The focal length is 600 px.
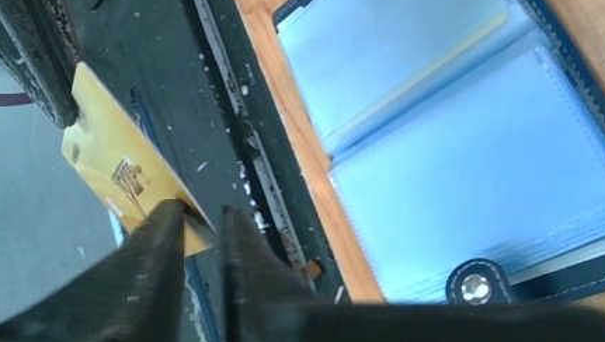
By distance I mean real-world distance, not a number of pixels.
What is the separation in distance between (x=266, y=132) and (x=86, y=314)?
0.766 ft

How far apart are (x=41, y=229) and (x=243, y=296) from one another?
1.403 feet

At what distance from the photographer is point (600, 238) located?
0.635ft

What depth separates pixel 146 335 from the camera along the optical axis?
8.7 centimetres

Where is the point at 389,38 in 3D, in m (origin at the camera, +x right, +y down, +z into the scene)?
(0.033, -0.051, 0.235)

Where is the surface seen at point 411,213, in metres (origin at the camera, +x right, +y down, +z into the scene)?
(0.039, 0.016, 0.231)

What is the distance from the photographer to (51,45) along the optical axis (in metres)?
0.142

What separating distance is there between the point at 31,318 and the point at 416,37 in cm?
18.2

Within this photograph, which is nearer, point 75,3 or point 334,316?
point 334,316

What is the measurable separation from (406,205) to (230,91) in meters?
0.131

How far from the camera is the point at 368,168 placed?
242mm

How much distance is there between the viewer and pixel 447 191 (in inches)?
8.73

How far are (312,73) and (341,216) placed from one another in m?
0.063

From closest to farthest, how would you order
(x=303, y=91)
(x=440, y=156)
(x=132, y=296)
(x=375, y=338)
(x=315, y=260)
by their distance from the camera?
(x=375, y=338)
(x=132, y=296)
(x=440, y=156)
(x=303, y=91)
(x=315, y=260)

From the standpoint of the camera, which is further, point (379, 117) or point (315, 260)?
point (315, 260)

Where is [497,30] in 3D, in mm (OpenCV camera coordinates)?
(64, -47, 207)

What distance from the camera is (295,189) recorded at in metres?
0.296

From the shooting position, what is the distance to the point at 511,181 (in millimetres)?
206

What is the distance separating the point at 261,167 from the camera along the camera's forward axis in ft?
1.020

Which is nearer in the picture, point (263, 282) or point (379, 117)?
point (263, 282)

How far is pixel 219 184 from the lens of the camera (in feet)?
1.045

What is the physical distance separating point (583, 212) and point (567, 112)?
3.0 cm

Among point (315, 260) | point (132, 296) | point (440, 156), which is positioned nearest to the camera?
point (132, 296)
